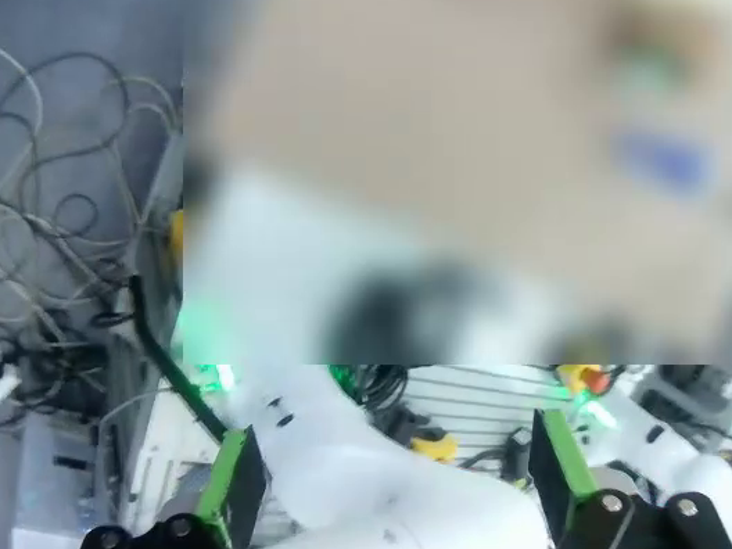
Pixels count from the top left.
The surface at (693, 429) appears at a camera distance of 236.8 cm.
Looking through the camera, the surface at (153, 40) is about 104.4 cm away.
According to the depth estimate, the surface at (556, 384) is 95.1 cm from the camera.
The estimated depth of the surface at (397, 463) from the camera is 40.0 cm.
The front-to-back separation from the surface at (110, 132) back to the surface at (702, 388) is 127.5 cm.
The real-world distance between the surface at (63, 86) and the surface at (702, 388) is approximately 315.2 cm.
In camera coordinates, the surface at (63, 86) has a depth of 98.7 cm.
